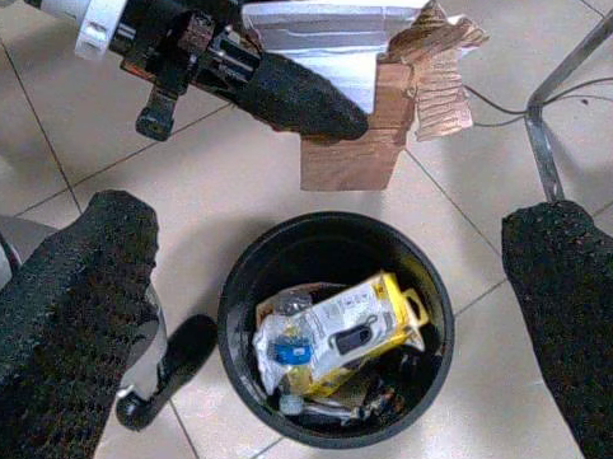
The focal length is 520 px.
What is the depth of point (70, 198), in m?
0.909
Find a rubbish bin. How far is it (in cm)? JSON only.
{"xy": [296, 244], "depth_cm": 63.7}
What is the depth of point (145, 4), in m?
0.183
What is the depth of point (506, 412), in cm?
71.0
